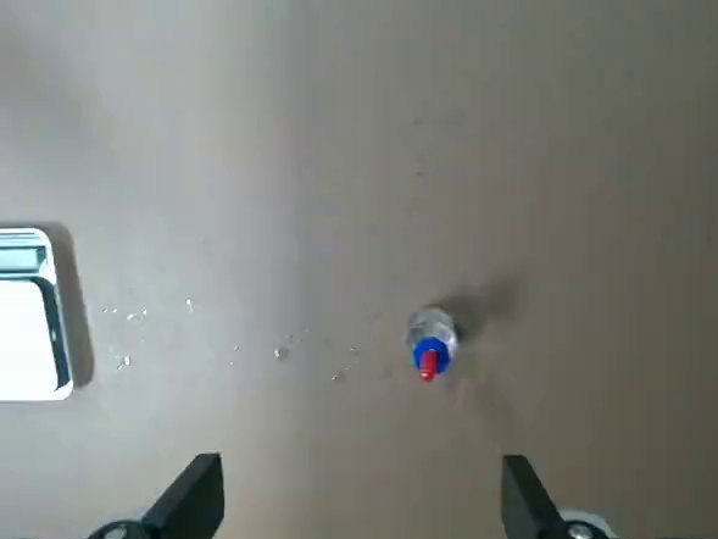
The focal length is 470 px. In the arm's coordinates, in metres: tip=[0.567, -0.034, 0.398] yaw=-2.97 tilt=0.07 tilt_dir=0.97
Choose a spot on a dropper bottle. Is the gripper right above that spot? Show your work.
Dropper bottle: pixel (429, 344)
Spot straight below the gripper: (401, 286)
Gap right in the picture ≈ 0.029 m
Gap up in the picture ≈ -0.039 m
Picture right, in the arm's axes = (cos(yaw), sin(yaw)) = (cos(-2.97), sin(-2.97)) = (-0.985, -0.171)
Picture up, in the arm's axes = (-sin(yaw), cos(yaw)) = (0.171, -0.985)
Move = gap right × picture right + gap up × picture up = 0.029 × (-0.985, -0.171) + (-0.039) × (0.171, -0.985) = (-0.035, 0.033) m
New position = tip + move = (0.567, -0.034) + (-0.035, 0.033) = (0.532, -0.001) m
Distance to move = √((-0.035)² + 0.033²) = 0.048 m
Lined up (within 0.02 m)? 0.048 ≥ 0.02, so no
